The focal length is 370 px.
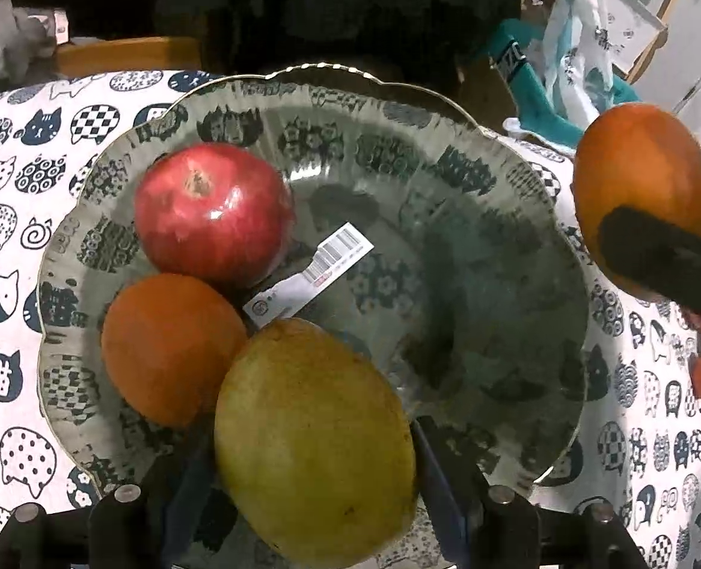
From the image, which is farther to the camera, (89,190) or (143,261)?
(143,261)

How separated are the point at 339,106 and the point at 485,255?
0.430 ft

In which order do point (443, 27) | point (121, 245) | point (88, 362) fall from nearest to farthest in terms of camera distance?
point (88, 362) < point (121, 245) < point (443, 27)

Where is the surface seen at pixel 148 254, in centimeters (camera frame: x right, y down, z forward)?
(-8.4, -1.4, 13.7)

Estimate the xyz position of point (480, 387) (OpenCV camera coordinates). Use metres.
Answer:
(0.068, 0.052, 0.178)

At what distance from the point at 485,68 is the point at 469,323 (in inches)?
17.75

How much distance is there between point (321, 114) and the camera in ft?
0.721

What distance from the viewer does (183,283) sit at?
0.129 metres

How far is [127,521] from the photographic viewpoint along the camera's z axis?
5.3 centimetres

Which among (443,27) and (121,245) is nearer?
(121,245)

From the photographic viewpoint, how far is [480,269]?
0.203m

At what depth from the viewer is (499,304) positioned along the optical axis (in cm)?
19.0

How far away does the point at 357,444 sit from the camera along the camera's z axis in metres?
0.082

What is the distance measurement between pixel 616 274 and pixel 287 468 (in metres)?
0.102

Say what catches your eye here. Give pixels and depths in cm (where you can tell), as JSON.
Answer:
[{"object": "green patterned plate", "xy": [495, 219]}, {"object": "red apple", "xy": [213, 214], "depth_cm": 13.4}, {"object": "yellow-green mango", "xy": [315, 448], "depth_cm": 8.0}, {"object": "small orange", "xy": [170, 346], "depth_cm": 11.3}, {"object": "barcode sticker", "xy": [315, 274], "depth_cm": 19.1}]

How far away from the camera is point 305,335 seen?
0.107 metres

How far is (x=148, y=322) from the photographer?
0.113 m

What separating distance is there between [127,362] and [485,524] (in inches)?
4.73
